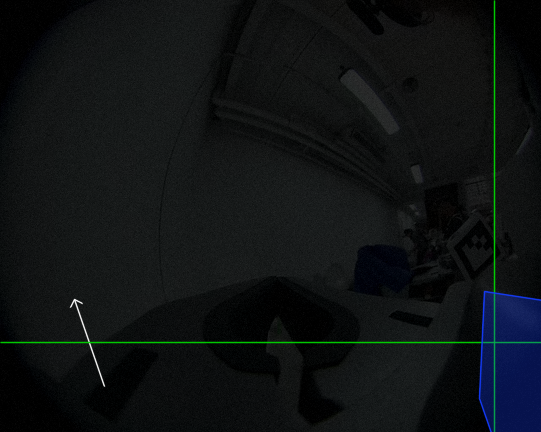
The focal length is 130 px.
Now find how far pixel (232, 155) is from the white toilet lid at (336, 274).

About 2.15 m

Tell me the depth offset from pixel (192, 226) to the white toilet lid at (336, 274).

About 0.27 m

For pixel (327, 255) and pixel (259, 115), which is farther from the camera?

Pixel (327, 255)

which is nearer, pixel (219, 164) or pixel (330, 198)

Pixel (219, 164)

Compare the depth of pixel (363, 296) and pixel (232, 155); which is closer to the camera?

Pixel (363, 296)

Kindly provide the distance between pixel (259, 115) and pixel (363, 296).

About 1.74 m

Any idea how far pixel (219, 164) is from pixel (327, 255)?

About 2.19 m

